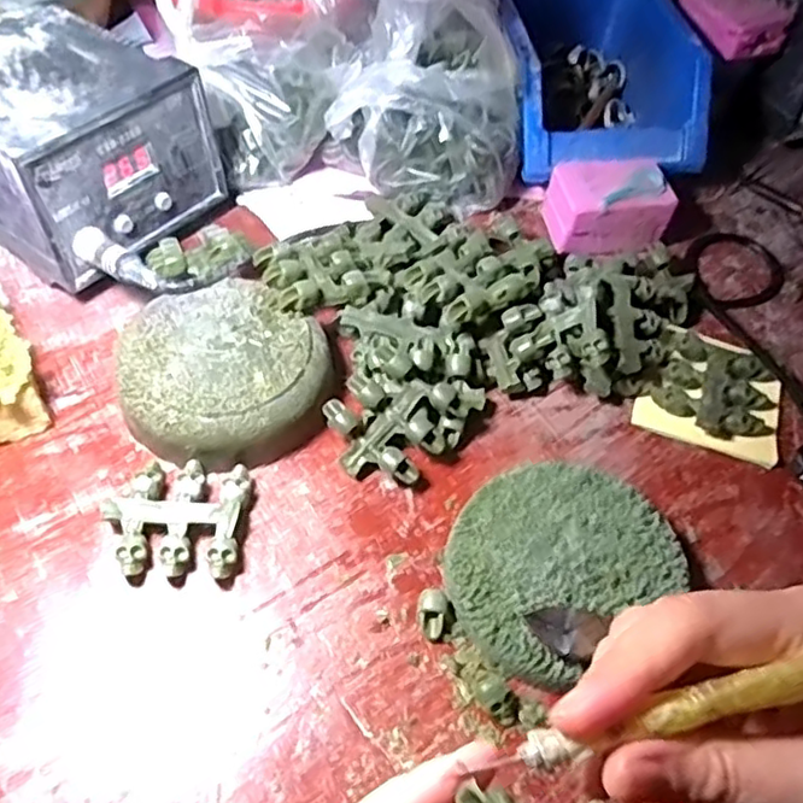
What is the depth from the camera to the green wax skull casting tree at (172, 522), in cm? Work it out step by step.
Edges: (101, 508), (251, 508)
Actual size across the view ~ 6.9 cm
Size in pixels = 251 - 101 = 150 px
Focal length ~ 740 px
Distance from the camera = focal length * actual size / size in pixels = 740 * 6.9 / 150 = 34.0 cm
